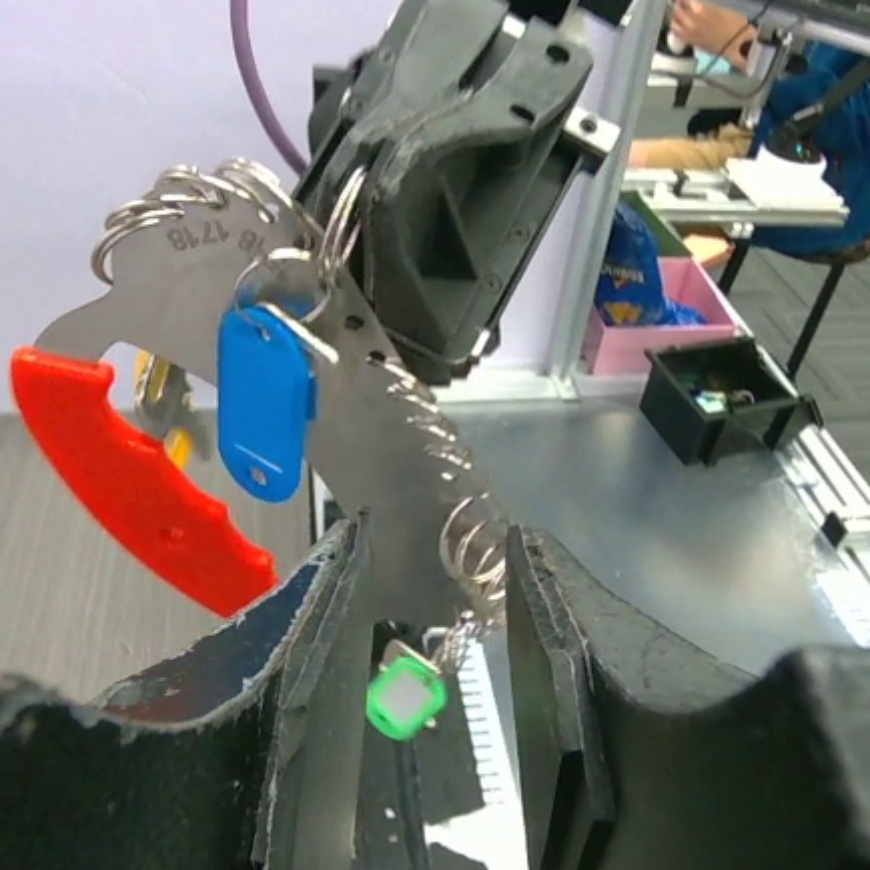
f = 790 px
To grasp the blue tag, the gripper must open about 1.9 cm.
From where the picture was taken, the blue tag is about 15.0 cm away.
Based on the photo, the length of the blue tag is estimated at 3.7 cm.
